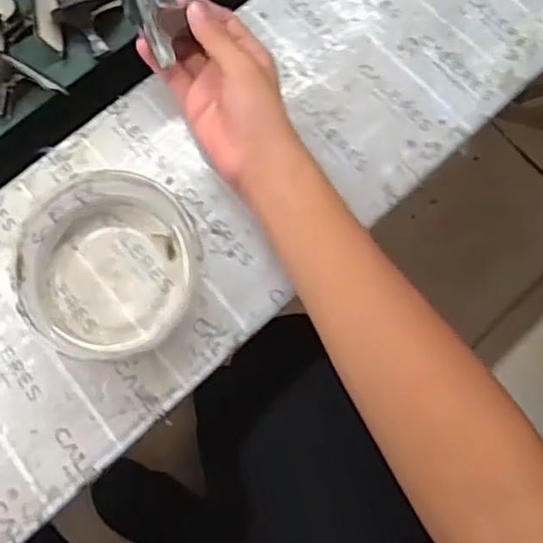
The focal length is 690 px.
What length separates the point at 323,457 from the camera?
57.3cm

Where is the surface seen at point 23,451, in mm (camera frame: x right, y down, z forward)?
(-163, 114, 464)

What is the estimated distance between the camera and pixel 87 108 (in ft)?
1.786

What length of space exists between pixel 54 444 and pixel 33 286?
0.339 ft

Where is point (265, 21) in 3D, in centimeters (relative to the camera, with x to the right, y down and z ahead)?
(-0.4, -20.4, 53.5)

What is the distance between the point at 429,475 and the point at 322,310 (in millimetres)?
105

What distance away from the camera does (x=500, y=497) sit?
1.271ft

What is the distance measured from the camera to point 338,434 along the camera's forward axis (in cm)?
56.8

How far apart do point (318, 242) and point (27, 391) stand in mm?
219

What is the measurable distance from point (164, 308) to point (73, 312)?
63mm

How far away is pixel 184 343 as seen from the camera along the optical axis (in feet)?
1.606

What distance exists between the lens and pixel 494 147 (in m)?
1.438

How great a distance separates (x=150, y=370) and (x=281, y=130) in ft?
0.609

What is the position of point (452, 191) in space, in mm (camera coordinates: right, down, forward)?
(353, -167, 1409)

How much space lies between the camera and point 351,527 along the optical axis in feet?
1.827

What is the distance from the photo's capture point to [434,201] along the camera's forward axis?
141.3cm

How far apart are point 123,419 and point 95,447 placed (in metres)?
0.025

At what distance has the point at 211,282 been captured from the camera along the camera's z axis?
495 millimetres
